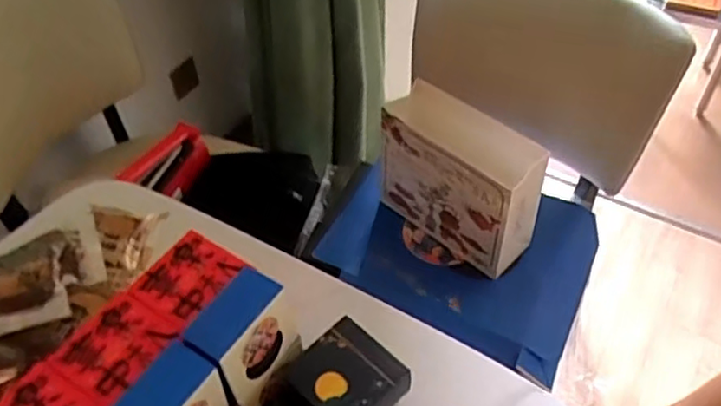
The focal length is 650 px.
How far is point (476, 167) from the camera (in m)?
1.05
